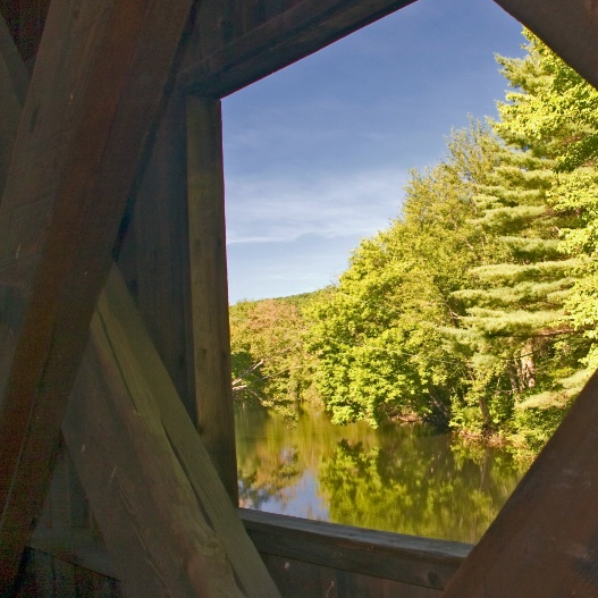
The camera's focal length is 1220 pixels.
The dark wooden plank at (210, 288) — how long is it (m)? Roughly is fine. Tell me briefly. The object referred to as the dark wooden plank at (210, 288) is roughly 1.15 metres long.
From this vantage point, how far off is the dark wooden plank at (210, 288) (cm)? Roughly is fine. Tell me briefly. The distance from the camera to the dark wooden plank at (210, 288) is 346 centimetres.
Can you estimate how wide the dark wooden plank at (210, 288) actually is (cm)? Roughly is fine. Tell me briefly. Measured across, the dark wooden plank at (210, 288) comes to 10 centimetres.
